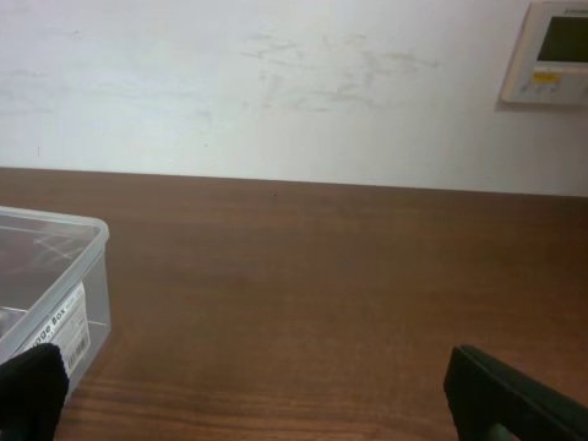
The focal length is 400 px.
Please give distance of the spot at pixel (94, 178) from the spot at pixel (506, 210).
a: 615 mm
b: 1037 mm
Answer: a
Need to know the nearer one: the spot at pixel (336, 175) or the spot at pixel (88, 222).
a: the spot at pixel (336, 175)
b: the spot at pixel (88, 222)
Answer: b
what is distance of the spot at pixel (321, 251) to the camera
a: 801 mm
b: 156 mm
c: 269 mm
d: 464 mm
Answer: d
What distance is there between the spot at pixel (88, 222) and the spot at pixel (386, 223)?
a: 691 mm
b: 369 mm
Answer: b
